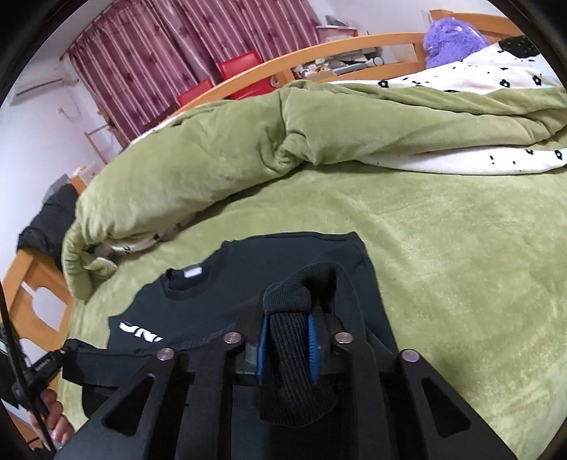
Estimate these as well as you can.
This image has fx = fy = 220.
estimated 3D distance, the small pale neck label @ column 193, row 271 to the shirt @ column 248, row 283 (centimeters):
13.1
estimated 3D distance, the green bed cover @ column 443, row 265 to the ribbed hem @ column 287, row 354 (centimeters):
20.8
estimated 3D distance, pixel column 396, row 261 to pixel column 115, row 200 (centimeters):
58.8
